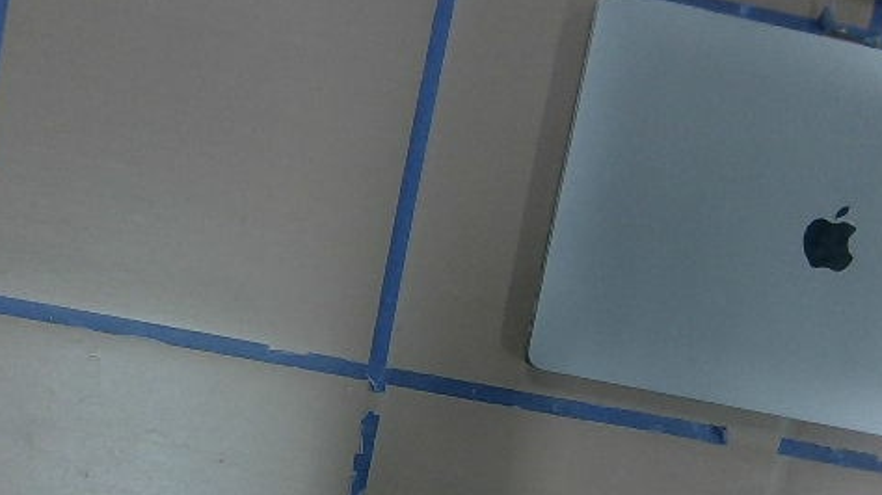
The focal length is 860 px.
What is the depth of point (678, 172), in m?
0.484
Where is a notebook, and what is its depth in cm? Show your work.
Location: (741, 244)
Edges: (728, 403), (800, 32)
Apparent size = √((800 − 728)² + (403 − 32)²) = 378 px
True size ≈ 21.3 cm
Depth = focal length × true size ÷ apparent size = 860 × 21.3 ÷ 378 = 48.5 cm
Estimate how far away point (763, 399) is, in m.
0.492
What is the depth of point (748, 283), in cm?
48.8
